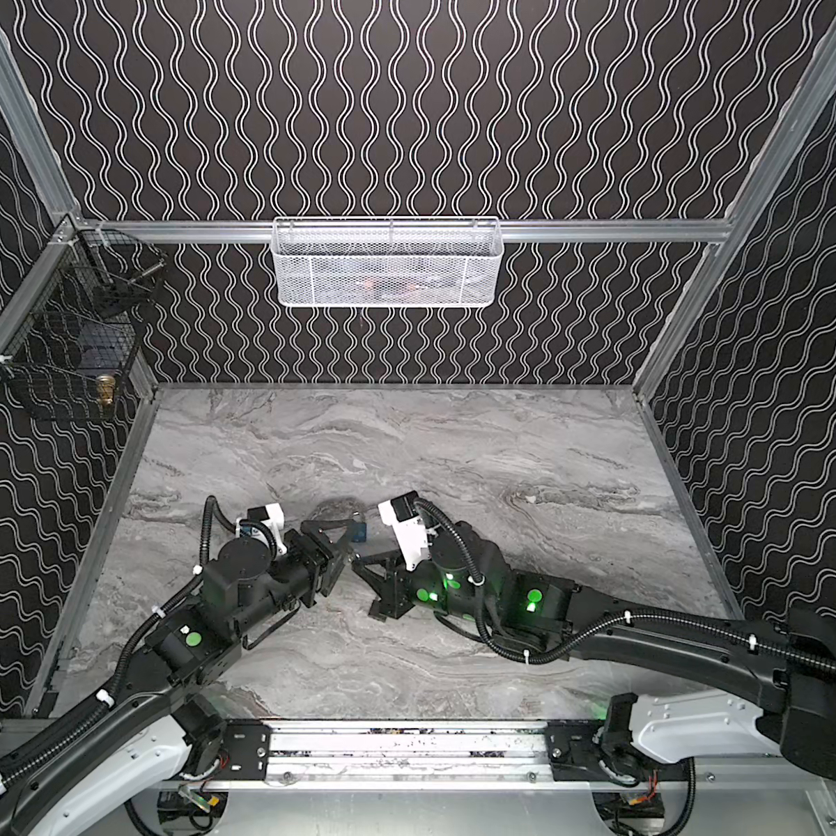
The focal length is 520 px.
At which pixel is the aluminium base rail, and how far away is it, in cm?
(312, 754), 77.2 cm
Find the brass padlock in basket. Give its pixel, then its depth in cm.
(104, 382), 81.8 cm
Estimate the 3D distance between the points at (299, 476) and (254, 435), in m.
0.152
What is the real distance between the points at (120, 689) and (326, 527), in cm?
29.0
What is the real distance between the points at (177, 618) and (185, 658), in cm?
4.5
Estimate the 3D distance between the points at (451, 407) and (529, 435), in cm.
18.1
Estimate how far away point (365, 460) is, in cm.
109.3
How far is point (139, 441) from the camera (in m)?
1.144
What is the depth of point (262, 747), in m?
0.757
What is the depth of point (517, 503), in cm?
102.9
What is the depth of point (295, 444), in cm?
112.3
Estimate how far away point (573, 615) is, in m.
0.534
